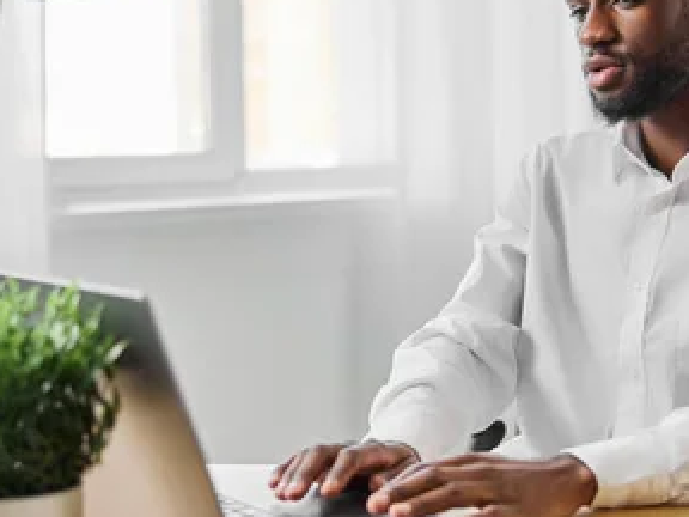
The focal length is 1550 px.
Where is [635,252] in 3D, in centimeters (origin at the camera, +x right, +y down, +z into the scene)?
(37, -1, 198)

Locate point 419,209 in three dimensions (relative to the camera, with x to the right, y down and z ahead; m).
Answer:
(0.15, -0.10, 3.06)

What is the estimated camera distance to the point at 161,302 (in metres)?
2.72

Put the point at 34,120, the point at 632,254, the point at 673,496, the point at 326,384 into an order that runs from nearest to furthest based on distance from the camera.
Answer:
1. the point at 673,496
2. the point at 632,254
3. the point at 34,120
4. the point at 326,384

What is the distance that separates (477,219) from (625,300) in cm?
116

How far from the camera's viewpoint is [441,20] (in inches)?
121

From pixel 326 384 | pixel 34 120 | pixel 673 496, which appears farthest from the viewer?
pixel 326 384

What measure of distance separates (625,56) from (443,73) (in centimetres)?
111

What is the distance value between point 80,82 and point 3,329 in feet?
5.89

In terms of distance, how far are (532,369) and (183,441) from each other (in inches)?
41.2

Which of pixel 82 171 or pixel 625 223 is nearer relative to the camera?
pixel 625 223

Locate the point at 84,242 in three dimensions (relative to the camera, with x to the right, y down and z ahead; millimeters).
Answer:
(-439, -26, 2611)

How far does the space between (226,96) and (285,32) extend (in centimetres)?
20

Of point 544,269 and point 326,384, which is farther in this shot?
point 326,384

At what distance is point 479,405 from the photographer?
6.30 feet

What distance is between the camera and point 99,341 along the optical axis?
3.49 feet

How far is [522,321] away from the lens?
6.76 feet

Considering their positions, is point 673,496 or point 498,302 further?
point 498,302

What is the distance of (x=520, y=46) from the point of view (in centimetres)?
315

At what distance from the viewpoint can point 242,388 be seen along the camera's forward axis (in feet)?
9.33

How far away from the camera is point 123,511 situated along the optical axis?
1218mm

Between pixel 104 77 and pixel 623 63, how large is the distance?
1147 mm

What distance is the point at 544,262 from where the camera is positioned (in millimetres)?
2056
